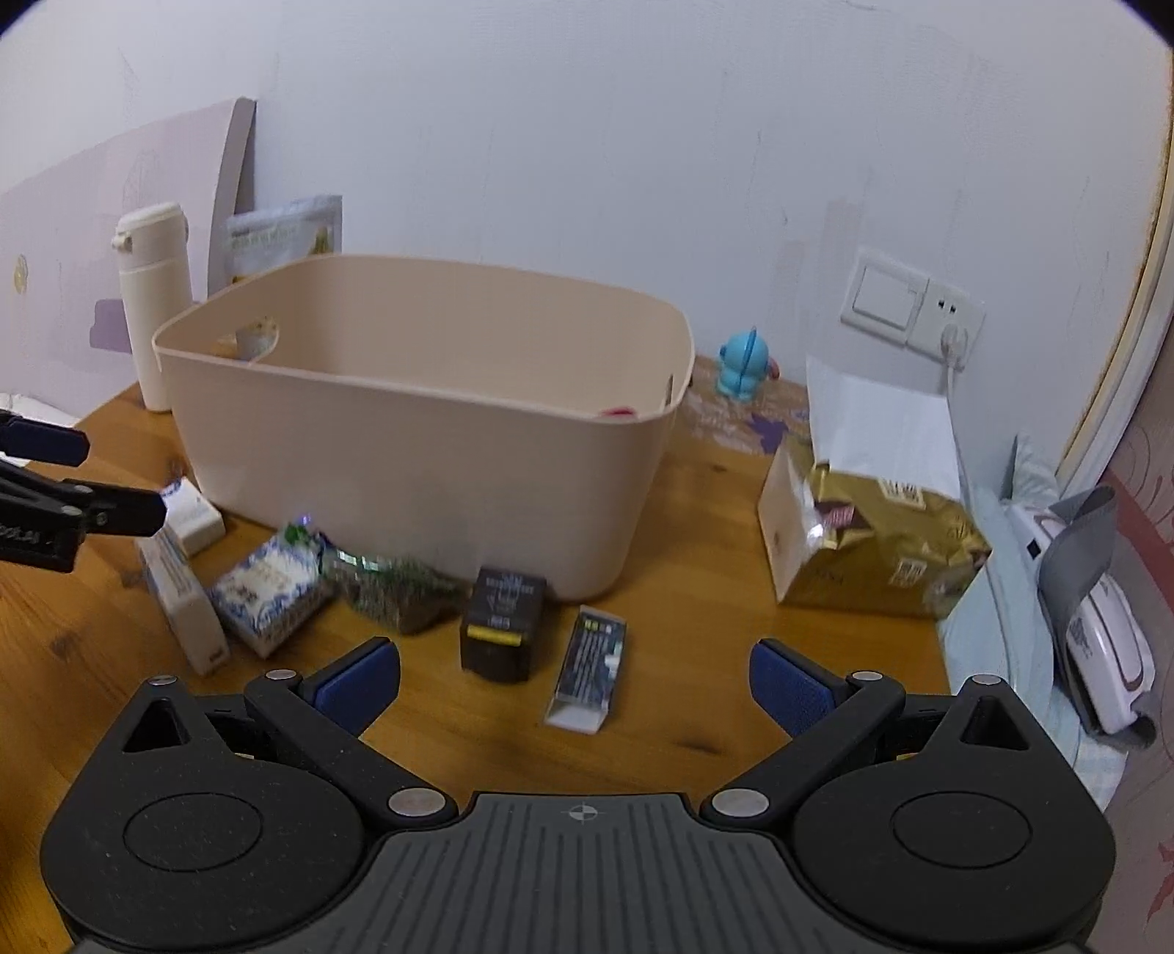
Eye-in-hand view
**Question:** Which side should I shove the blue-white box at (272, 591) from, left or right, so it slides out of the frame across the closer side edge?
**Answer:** Right

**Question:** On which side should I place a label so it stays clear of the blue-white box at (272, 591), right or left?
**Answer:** Right

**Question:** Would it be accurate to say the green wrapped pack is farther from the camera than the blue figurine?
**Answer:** No

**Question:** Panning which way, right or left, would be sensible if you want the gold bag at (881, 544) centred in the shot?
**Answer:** Right

